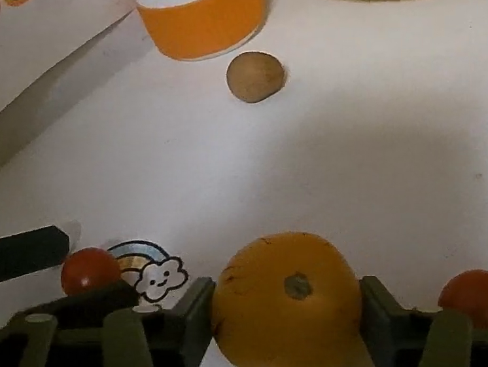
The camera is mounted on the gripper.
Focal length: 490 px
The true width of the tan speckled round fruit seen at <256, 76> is 2.9 centimetres.
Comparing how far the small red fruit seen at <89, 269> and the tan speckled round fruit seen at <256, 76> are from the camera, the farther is the tan speckled round fruit.
